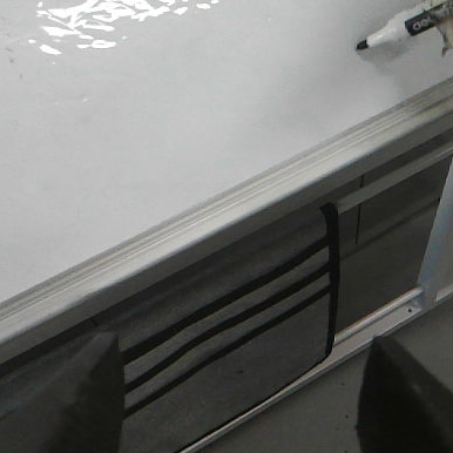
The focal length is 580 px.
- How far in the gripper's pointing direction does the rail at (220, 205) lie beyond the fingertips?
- 205 mm ahead.
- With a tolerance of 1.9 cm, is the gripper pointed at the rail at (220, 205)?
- Nope
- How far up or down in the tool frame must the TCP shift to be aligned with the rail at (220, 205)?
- The gripper should go 38 mm down.
